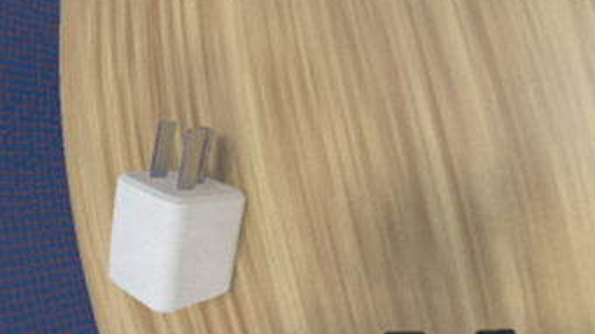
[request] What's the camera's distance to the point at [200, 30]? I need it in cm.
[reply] Approx. 15.7 cm
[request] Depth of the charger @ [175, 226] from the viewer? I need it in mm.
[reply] Approx. 117 mm
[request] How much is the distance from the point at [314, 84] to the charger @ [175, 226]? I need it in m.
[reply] Approx. 0.057 m
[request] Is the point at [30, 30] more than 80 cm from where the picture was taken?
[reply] Nope
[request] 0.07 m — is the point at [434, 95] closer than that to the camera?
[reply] Nope
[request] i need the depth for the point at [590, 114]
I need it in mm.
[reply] Approx. 92 mm
